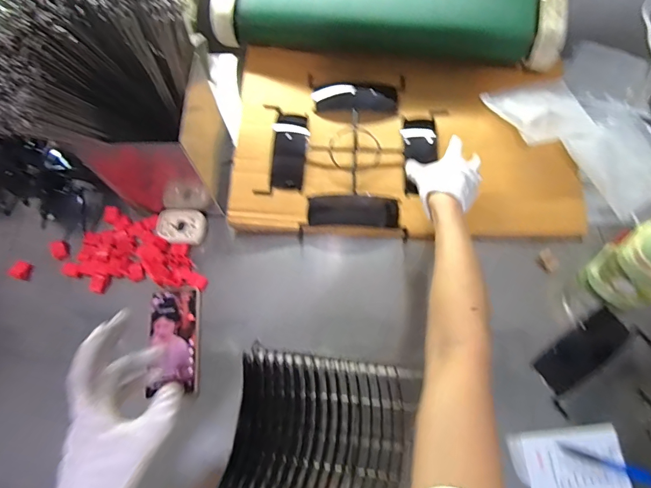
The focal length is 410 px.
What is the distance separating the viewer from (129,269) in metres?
0.658

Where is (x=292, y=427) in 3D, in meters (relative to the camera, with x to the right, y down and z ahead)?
(-0.040, 0.221, 0.501)

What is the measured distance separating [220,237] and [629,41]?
913 mm

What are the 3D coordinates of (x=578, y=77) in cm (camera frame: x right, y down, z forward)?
(47.1, -31.0, 77.3)

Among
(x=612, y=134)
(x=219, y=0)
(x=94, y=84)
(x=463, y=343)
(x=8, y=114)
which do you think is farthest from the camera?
(x=219, y=0)

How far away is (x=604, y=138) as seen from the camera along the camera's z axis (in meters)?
0.642

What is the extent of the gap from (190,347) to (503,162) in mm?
579

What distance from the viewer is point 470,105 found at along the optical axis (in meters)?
0.732

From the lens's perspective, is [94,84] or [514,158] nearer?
[94,84]

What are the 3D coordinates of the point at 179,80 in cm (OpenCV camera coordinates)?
(-19.0, -21.3, 54.0)

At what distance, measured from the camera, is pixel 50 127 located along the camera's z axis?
0.478 m

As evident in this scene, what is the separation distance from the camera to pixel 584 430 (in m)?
0.556

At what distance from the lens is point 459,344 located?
1.188ft

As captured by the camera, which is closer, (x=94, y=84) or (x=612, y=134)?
(x=94, y=84)

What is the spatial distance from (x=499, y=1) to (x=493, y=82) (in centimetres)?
12.7

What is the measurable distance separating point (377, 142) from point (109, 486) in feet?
1.943

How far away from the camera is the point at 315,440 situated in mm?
501

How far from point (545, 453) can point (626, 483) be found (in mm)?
103

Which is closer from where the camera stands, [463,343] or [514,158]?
[463,343]

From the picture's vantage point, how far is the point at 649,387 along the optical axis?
563mm

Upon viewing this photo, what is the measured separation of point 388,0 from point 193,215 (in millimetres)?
500

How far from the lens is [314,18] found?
746 millimetres

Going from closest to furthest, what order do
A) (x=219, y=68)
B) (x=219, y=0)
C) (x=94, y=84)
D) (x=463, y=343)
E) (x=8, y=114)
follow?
(x=463, y=343) → (x=8, y=114) → (x=94, y=84) → (x=219, y=0) → (x=219, y=68)
